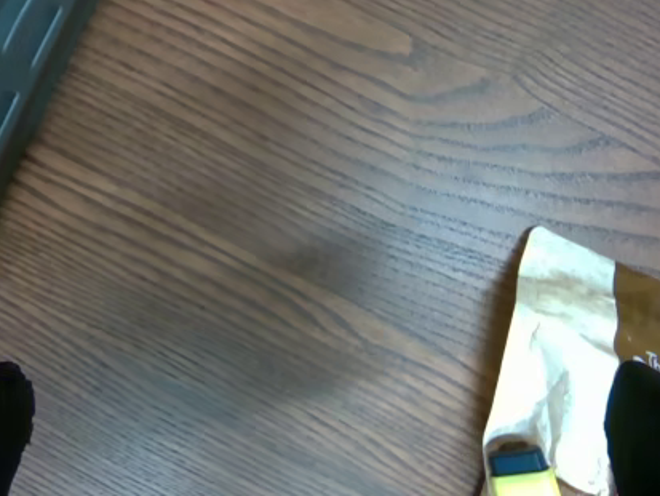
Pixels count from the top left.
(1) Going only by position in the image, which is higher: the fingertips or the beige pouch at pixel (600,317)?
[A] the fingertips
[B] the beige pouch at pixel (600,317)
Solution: [B] the beige pouch at pixel (600,317)
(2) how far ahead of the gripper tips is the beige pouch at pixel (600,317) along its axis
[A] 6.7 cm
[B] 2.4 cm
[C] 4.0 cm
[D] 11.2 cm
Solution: [D] 11.2 cm
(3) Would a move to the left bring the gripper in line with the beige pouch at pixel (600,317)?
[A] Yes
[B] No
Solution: [B] No
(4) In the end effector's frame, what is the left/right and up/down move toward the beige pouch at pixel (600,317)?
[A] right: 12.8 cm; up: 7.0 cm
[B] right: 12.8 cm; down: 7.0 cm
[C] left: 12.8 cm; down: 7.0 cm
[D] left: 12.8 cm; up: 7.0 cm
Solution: [B] right: 12.8 cm; down: 7.0 cm
